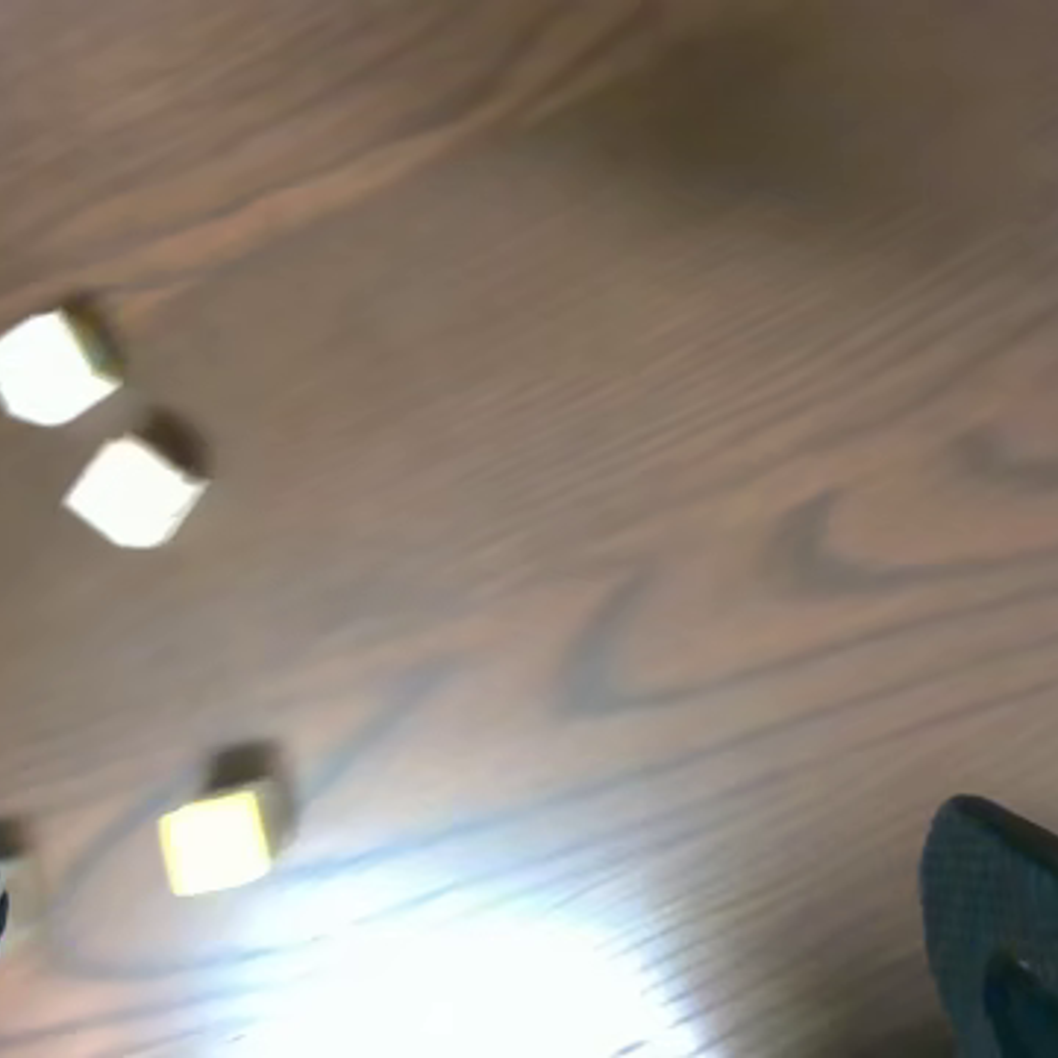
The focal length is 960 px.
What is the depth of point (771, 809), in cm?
35.1
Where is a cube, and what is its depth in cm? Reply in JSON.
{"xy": [51, 377], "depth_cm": 36.4}
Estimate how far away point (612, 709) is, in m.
0.360
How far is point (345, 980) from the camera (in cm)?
36.7
